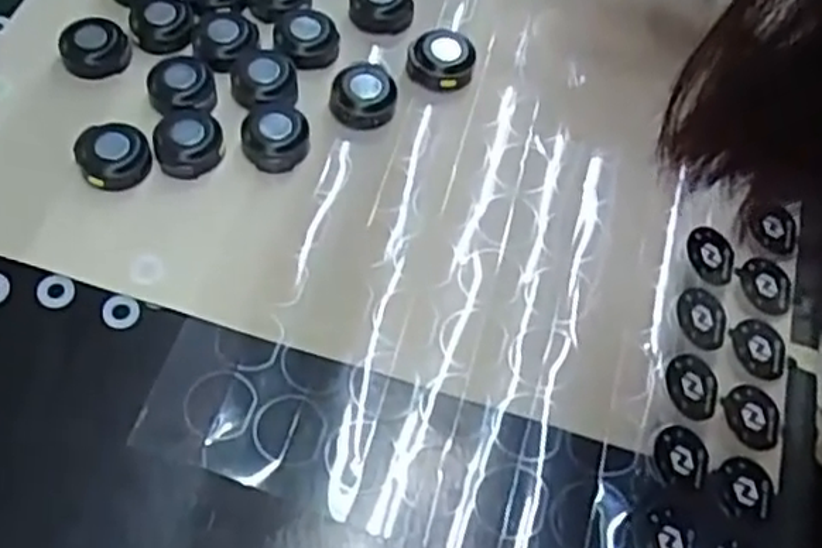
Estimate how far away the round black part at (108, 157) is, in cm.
37.3
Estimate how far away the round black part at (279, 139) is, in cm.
38.2
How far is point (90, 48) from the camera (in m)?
0.40
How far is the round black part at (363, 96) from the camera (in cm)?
39.4
